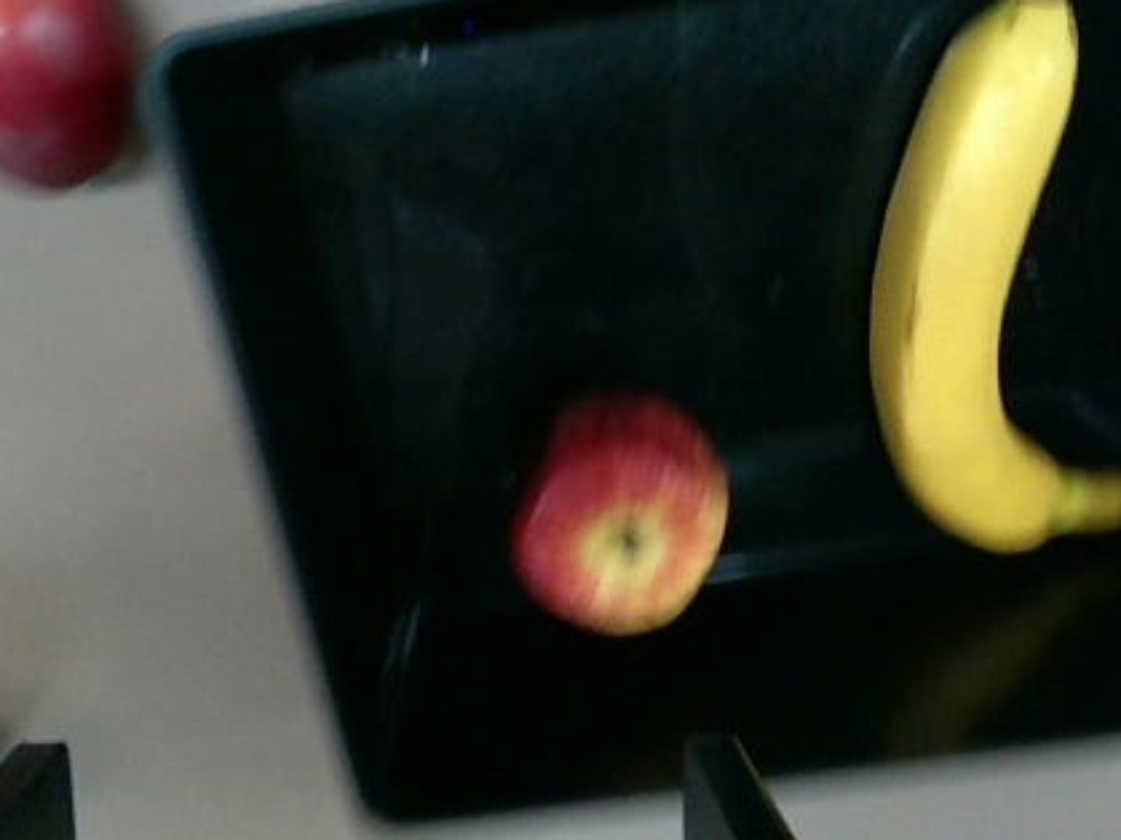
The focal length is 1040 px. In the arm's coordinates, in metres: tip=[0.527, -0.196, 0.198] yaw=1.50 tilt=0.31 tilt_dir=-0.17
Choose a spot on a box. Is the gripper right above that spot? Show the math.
Box: at (258, 252)
Going straight down, the gripper lands at: (437, 313)
Gap right in the image ≈ -0.046 m
Gap up in the image ≈ 0.040 m
Image right, in the arm's axes = (cos(yaw), sin(yaw)) = (cos(1.50), sin(1.50)) = (0.071, 0.997)
Image up, in the arm's axes = (-sin(yaw), cos(yaw)) = (-0.997, 0.071)
Move = gap right × image right + gap up × image up = -0.046 × (0.071, 0.997) + 0.040 × (-0.997, 0.071) = (-0.043, -0.043) m
New position = tip + move = (0.527, -0.196) + (-0.043, -0.043) = (0.484, -0.239) m
Length of the move = √((-0.043)² + (-0.043)²) = 0.061 m
Lined up (within 0.02 m)? 0.061 ≥ 0.02, so no
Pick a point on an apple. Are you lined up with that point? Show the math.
Apple: at (622, 514)
Going straight down, the gripper lands at: (437, 313)
Gap right in the image ≈ 0.058 m
Gap up in the image ≈ -0.044 m
Image right, in the arm's axes = (cos(yaw), sin(yaw)) = (cos(1.50), sin(1.50)) = (0.071, 0.997)
Image up, in the arm's axes = (-sin(yaw), cos(yaw)) = (-0.997, 0.071)
Move = gap right × image right + gap up × image up = 0.058 × (0.071, 0.997) + (-0.044) × (-0.997, 0.071) = (0.048, 0.055) m
New position = tip + move = (0.527, -0.196) + (0.048, 0.055) = (0.575, -0.141) m
Length of the move = √(0.048² + 0.055²) = 0.073 m
Lined up (within 0.02 m)? 0.073 ≥ 0.02, so no
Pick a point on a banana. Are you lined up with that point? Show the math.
Banana: at (964, 279)
Going straight down, the gripper lands at: (437, 313)
Gap right in the image ≈ 0.162 m
Gap up in the image ≈ 0.023 m
Image right, in the arm's axes = (cos(yaw), sin(yaw)) = (cos(1.50), sin(1.50)) = (0.071, 0.997)
Image up, in the arm's axes = (-sin(yaw), cos(yaw)) = (-0.997, 0.071)
Move = gap right × image right + gap up × image up = 0.162 × (0.071, 0.997) + 0.023 × (-0.997, 0.071) = (-0.011, 0.163) m
New position = tip + move = (0.527, -0.196) + (-0.011, 0.163) = (0.516, -0.033) m
Length of the move = √((-0.011)² + 0.163²) = 0.163 m
Lined up (within 0.02 m)? 0.163 ≥ 0.02, so no
